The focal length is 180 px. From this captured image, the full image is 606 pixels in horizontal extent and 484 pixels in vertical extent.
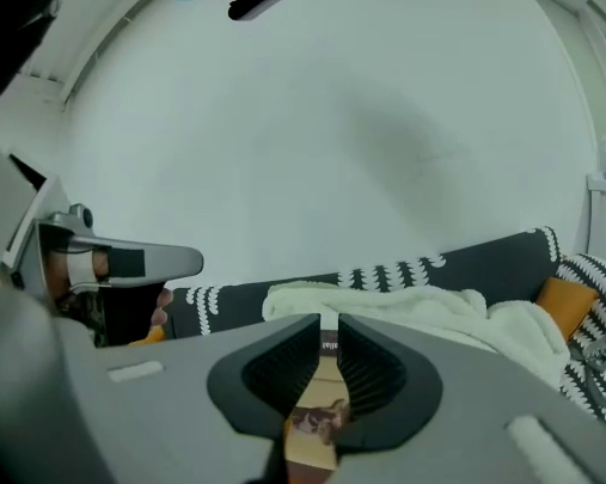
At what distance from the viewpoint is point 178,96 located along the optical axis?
0.546 metres

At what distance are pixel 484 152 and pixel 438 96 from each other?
0.730ft

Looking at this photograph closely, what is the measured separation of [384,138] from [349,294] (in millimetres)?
423

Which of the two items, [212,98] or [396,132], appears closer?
[396,132]

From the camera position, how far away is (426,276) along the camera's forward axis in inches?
16.11

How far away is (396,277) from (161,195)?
90.1cm

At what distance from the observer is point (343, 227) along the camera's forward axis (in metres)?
0.493

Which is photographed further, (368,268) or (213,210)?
(213,210)

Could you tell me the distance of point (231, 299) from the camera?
55.6 cm

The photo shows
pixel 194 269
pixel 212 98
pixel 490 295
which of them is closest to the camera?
pixel 194 269

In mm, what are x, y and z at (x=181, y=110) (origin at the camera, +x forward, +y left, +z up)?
(555, 502, 504)

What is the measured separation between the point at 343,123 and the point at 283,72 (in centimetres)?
27.1

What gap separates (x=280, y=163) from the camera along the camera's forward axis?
1.638 ft

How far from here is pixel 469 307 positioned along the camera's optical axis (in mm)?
275

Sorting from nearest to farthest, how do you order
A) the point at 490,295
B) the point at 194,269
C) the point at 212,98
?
1. the point at 194,269
2. the point at 490,295
3. the point at 212,98

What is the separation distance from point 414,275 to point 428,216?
6.74 inches

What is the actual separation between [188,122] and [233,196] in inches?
14.66

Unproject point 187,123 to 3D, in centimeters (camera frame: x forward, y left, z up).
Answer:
(55.7, 45.4, 43.4)

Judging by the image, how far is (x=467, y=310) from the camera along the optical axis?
0.892 feet

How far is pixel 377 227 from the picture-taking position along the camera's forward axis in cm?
47.1

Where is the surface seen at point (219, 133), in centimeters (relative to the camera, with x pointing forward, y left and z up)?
(53.0, 29.1, 35.7)

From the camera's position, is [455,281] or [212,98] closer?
[455,281]

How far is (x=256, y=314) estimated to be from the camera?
517mm
